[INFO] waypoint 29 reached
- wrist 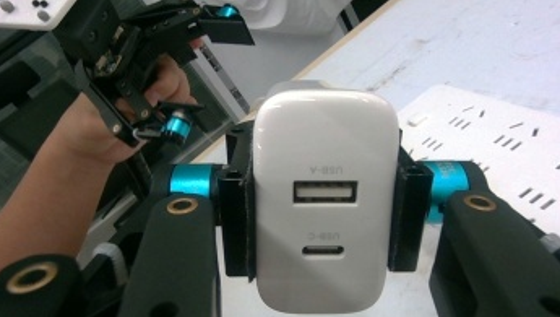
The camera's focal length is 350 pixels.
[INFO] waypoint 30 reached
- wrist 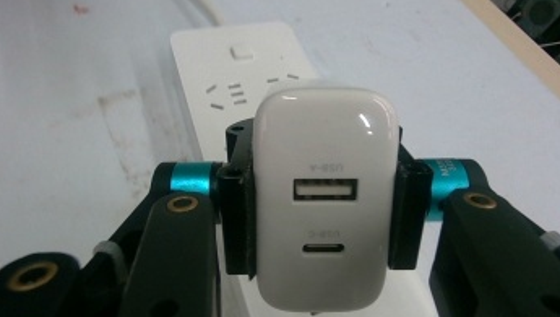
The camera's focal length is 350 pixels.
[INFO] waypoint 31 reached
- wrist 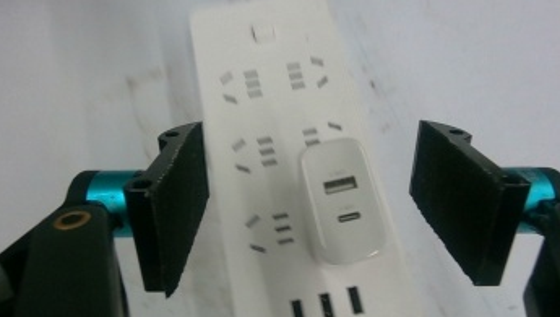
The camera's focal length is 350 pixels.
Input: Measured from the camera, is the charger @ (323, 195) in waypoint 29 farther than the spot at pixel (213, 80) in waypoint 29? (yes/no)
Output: No
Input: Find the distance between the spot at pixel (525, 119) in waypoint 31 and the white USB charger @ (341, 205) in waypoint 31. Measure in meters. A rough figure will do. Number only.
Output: 0.15
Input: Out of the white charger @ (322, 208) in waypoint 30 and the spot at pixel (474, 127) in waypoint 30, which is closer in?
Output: white charger @ (322, 208) in waypoint 30
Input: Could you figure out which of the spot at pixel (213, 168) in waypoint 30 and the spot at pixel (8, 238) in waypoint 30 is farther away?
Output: spot at pixel (8, 238) in waypoint 30
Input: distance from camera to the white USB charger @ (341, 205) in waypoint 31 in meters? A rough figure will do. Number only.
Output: 0.18
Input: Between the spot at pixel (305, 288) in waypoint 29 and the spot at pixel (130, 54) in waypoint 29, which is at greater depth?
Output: spot at pixel (130, 54) in waypoint 29
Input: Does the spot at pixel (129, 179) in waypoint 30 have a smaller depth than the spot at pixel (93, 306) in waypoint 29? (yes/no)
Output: No
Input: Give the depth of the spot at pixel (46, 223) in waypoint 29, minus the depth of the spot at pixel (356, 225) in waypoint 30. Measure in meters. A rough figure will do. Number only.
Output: 0.28
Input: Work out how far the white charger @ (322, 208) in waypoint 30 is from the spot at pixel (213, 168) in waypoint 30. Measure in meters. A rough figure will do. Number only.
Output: 0.03
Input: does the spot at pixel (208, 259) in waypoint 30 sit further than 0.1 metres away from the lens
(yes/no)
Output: No
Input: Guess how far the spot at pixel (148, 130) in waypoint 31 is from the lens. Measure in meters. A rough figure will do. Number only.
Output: 0.23
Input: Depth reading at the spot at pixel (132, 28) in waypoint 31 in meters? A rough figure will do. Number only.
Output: 0.25
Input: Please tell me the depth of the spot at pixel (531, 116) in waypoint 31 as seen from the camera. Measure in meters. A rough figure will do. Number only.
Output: 0.23
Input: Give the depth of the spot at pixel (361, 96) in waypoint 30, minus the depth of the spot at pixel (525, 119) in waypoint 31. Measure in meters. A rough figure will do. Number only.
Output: -0.14
